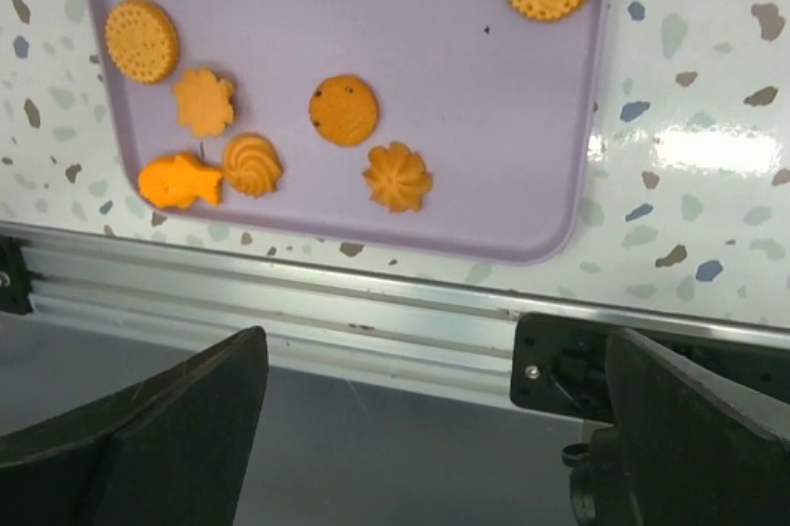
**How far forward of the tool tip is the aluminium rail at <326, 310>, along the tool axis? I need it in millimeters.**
166 mm ahead.

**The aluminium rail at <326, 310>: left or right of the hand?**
Looks like left.

